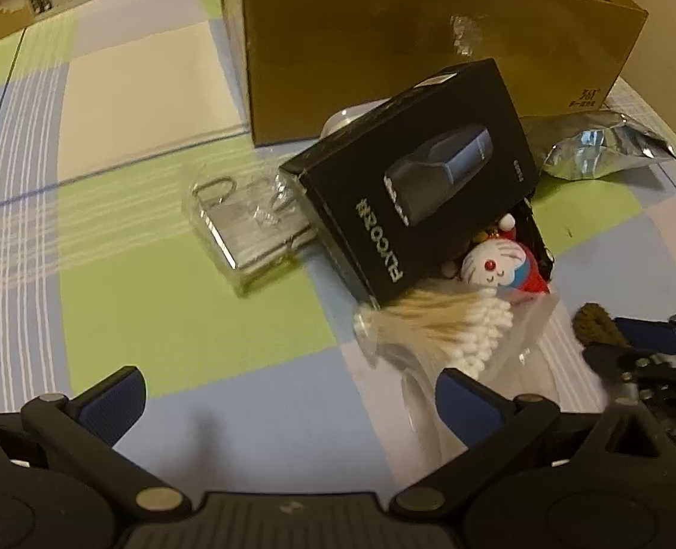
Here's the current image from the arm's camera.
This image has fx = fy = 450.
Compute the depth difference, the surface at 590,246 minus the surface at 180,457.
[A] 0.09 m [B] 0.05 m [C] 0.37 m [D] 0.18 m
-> A
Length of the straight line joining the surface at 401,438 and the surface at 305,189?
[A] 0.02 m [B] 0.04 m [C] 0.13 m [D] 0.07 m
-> C
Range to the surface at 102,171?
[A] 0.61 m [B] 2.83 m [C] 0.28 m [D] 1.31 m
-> C
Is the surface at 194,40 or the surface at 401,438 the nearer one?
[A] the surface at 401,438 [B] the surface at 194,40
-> A
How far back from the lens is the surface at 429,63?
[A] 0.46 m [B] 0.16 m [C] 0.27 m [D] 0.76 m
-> C
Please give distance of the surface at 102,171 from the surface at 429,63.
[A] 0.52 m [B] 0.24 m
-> B
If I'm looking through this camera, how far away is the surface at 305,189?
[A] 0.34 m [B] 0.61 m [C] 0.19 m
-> C
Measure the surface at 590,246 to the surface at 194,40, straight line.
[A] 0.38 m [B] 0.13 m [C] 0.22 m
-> A
